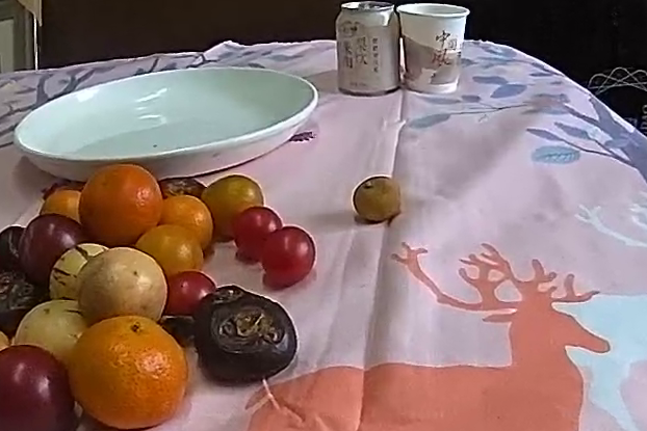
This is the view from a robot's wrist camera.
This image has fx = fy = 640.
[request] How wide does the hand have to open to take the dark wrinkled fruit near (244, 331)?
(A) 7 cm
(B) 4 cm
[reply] B
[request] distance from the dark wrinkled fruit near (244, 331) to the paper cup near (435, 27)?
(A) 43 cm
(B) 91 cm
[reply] A
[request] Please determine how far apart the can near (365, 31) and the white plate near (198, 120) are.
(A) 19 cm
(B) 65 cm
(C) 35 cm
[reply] A
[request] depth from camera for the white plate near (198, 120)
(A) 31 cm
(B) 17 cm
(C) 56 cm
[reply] C
